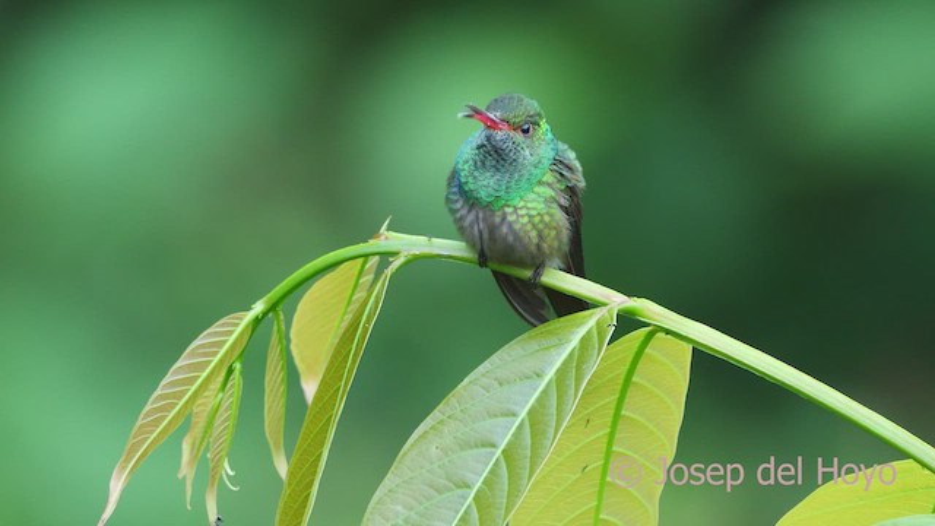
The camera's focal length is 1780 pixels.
Prompt: What size is the young pale leaf at 276,393 along its longest edge?
A) 2.5cm B) 4.8cm
Response: B)

Prompt: Jaw opening for the hummingbird?
A) 4.5cm B) 27.2cm C) 15.0cm D) 8.2cm
Response: A)

Prompt: I need to know which is nearer the camera, the hummingbird or the young pale leaf at 276,393.
A) the young pale leaf B) the hummingbird
Response: A)

